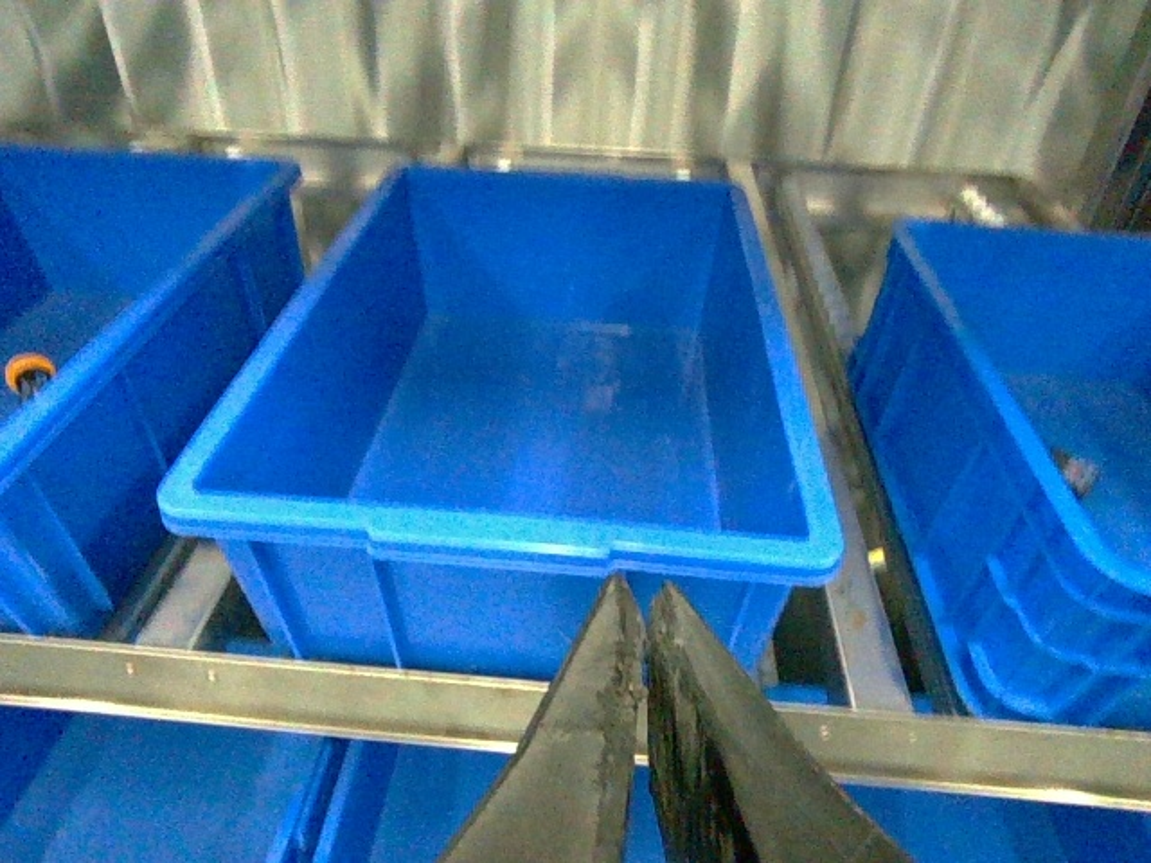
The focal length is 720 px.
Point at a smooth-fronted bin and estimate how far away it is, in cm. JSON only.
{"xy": [581, 342], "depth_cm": 80.1}
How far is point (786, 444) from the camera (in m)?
0.423
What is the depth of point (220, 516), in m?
0.352
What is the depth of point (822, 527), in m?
0.355
